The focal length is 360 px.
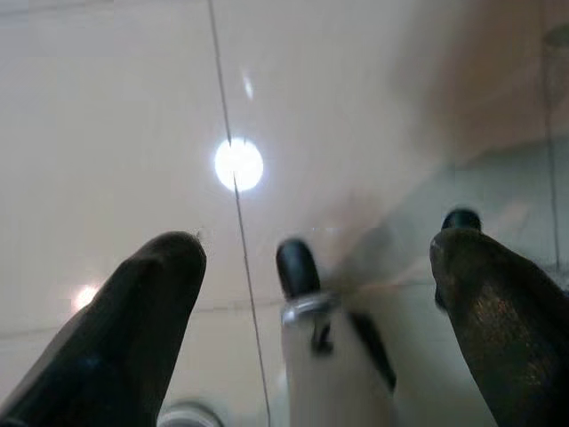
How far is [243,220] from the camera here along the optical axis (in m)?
0.650

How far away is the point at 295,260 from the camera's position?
0.605 meters

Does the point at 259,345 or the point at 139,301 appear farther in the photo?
the point at 259,345

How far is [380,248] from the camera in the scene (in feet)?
2.148

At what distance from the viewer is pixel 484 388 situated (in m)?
0.077

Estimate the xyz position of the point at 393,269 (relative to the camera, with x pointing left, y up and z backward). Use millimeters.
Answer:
(-192, -103, -659)

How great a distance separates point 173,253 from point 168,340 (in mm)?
20

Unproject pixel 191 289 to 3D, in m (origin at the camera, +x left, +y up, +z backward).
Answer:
(0.024, -0.020, -0.091)

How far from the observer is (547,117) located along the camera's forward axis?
68.0 centimetres

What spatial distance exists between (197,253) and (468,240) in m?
0.069

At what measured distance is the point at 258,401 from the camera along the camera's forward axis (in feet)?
2.235

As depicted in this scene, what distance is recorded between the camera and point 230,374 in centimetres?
67.4

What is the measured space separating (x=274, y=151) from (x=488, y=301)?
1.906ft

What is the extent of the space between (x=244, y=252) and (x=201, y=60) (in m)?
0.345

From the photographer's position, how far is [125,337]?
0.204 feet

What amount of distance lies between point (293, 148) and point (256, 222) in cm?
14.8

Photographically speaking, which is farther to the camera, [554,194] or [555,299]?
[554,194]

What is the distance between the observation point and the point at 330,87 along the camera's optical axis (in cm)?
62.6

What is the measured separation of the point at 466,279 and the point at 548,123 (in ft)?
2.532

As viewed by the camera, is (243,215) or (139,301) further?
(243,215)

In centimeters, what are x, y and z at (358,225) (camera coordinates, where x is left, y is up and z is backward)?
(-12.7, -2.3, -65.0)
